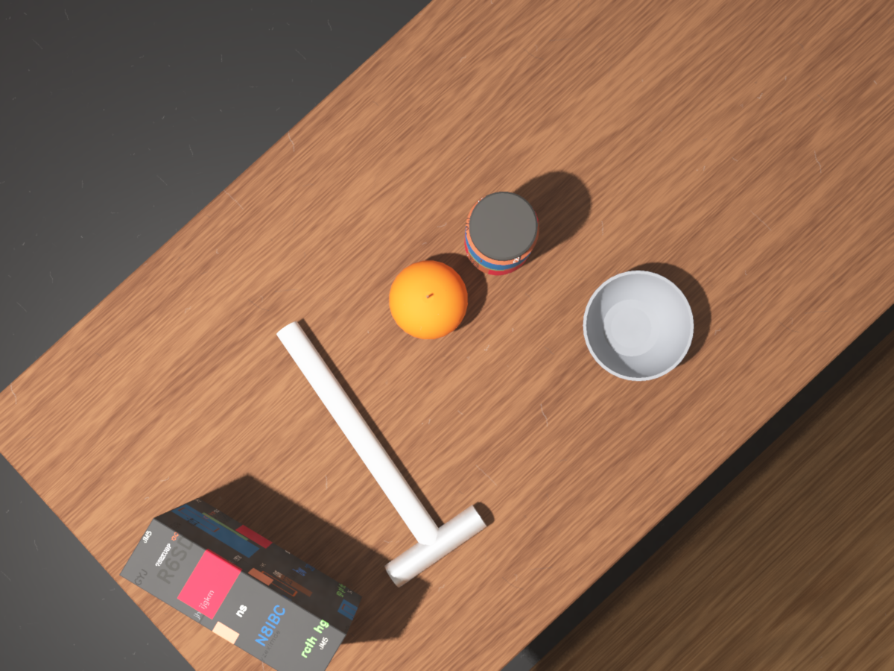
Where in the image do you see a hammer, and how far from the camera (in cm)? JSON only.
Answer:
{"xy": [382, 467], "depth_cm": 110.4}

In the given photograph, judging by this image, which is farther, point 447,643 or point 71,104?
point 71,104

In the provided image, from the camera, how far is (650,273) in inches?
42.89

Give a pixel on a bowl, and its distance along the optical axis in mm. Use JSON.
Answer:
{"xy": [638, 326], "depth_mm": 1131}

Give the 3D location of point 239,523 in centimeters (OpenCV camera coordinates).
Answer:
(-21.7, 19.6, 112.5)

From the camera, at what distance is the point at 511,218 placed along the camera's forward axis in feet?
3.322

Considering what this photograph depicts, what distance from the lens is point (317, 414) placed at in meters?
1.132

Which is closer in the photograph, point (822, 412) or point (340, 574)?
point (340, 574)

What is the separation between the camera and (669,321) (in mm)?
1121

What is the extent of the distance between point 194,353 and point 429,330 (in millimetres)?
258

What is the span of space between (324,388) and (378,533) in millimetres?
163

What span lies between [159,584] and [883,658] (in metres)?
0.686

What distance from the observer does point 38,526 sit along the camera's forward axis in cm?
196.0

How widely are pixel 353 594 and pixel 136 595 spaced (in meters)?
0.228

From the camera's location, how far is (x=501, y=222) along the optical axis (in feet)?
3.321

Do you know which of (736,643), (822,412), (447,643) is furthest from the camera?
(822,412)

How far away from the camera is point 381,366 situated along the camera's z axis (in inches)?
44.64

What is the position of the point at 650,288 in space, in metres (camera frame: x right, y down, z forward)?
(0.211, -0.048, 1.117)

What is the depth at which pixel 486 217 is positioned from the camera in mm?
1013
